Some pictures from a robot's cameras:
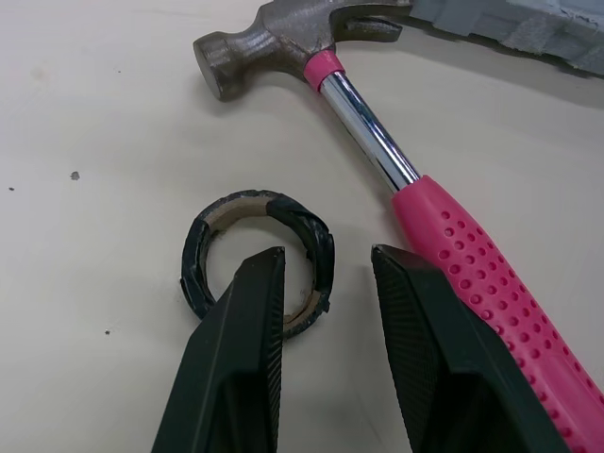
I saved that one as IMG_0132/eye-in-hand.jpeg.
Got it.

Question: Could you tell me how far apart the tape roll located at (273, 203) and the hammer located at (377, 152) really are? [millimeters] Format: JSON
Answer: {"result_mm": 36}

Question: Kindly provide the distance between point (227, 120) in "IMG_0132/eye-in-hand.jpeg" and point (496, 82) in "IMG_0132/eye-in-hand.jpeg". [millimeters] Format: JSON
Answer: {"result_mm": 94}

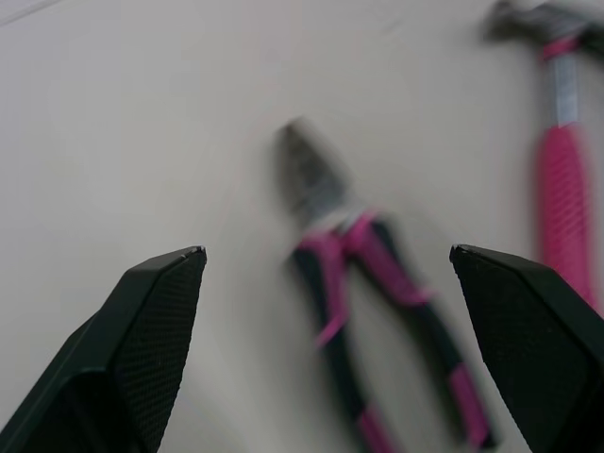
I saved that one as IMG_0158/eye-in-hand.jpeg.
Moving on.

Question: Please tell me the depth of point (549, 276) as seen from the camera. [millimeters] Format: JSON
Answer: {"result_mm": 70}

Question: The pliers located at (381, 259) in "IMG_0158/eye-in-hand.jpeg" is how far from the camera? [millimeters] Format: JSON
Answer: {"result_mm": 147}

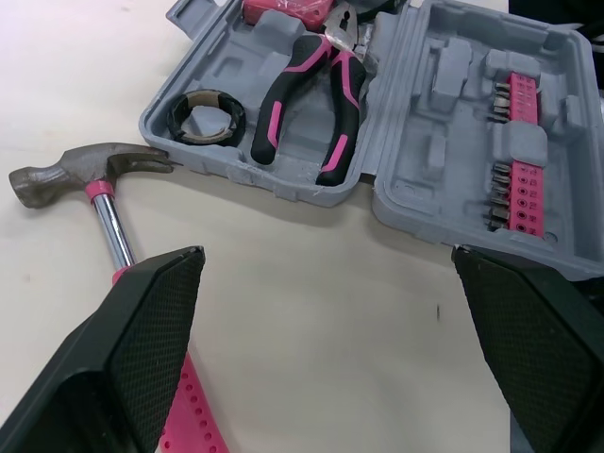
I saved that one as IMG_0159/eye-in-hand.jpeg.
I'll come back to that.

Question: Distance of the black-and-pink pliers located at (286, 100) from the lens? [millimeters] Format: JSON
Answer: {"result_mm": 210}

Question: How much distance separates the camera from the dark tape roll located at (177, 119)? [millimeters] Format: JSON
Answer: {"result_mm": 206}

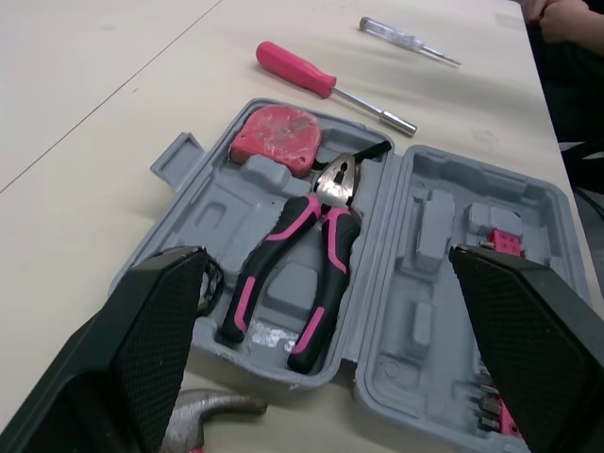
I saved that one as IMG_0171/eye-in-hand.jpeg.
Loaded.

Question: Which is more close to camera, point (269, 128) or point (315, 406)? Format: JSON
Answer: {"result": "point (315, 406)"}

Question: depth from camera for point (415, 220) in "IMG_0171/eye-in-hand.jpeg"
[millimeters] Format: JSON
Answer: {"result_mm": 248}

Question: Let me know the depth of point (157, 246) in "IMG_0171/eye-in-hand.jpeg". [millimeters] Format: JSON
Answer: {"result_mm": 216}

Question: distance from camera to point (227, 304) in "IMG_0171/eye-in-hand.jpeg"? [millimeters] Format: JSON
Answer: {"result_mm": 203}

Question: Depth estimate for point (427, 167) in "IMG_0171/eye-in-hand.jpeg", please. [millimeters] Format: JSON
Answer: {"result_mm": 278}

